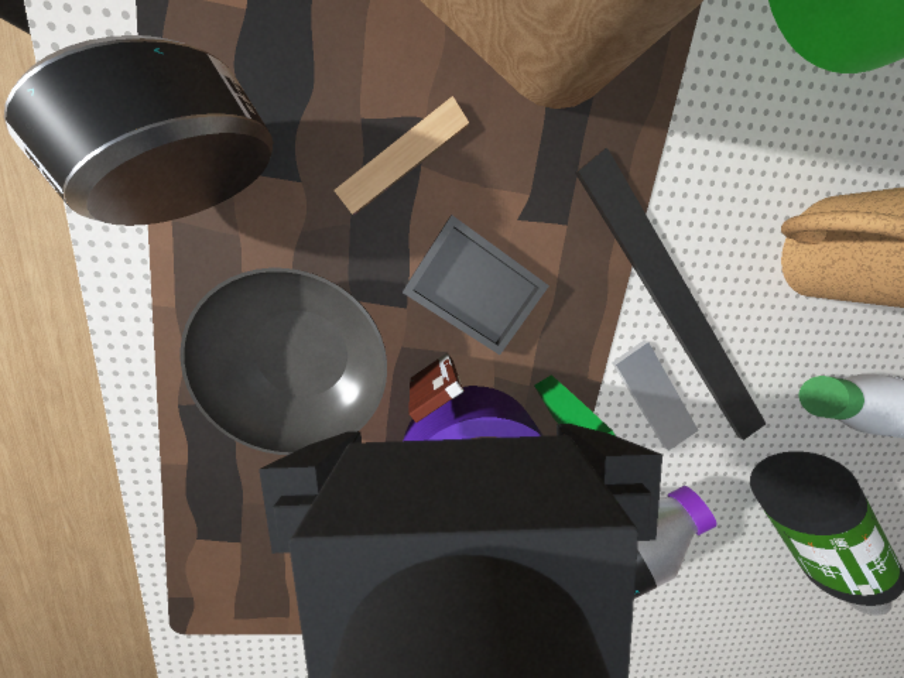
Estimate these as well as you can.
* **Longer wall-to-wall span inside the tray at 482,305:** 0.065 m
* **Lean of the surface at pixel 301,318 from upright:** 89 degrees
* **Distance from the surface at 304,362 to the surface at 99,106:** 0.143 m
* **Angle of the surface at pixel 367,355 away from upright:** 53 degrees
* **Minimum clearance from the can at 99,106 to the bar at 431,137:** 0.034 m
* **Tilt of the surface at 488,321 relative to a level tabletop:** 0 degrees
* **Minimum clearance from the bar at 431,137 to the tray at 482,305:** 0.034 m
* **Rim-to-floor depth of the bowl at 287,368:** 0.026 m
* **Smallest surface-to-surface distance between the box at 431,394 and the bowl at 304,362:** 0.015 m
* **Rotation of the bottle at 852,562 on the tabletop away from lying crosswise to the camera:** 51 degrees
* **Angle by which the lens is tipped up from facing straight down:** 15 degrees
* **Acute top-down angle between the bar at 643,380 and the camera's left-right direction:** 54 degrees
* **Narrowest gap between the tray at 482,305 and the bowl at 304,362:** 0.025 m
